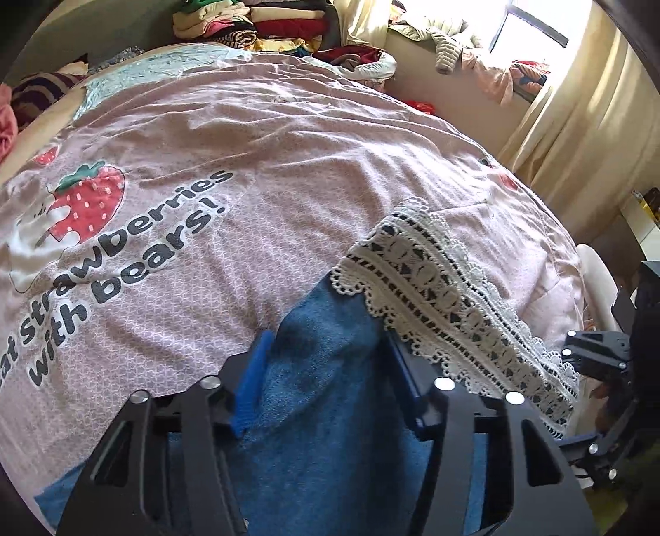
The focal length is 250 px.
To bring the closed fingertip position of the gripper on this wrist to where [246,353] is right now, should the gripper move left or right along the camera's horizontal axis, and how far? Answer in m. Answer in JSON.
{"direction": "left", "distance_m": 0.030}

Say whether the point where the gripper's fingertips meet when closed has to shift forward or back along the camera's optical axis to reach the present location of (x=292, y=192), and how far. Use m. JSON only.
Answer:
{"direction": "forward", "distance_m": 0.037}

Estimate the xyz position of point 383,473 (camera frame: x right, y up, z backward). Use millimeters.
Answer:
(21, -77, -73)

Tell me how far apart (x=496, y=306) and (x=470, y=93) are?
148.9 centimetres

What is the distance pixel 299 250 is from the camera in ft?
0.468

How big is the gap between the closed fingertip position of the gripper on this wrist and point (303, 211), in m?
0.081

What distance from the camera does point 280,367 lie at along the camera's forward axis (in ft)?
0.311

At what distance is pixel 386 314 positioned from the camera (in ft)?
0.376

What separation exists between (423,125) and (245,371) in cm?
33.1

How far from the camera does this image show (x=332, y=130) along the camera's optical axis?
8.45 inches

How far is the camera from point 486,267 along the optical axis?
157mm

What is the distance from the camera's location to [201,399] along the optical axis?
0.062 metres

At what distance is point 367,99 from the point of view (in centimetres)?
30.2

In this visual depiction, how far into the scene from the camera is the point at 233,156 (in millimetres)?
183

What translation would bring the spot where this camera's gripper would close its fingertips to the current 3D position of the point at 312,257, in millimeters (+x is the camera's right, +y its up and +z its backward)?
(-8, 43, -11)

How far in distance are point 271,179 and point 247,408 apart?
0.153 metres

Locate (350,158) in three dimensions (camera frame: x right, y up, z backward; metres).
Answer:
(0.018, 0.091, -0.188)

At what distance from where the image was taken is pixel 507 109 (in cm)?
89.4

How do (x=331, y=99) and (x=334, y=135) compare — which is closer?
(x=334, y=135)

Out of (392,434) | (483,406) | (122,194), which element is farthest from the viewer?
(122,194)

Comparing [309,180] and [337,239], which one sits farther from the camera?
[309,180]

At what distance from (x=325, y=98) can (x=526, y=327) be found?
13.09 inches

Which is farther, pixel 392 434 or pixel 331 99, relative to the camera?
pixel 331 99

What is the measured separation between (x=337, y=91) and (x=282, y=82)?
90mm

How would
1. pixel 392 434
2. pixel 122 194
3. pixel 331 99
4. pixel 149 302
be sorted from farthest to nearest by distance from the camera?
pixel 331 99, pixel 122 194, pixel 149 302, pixel 392 434

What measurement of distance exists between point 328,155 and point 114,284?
180 millimetres

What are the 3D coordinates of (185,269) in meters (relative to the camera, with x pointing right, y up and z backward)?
(-0.077, 0.001, -0.123)
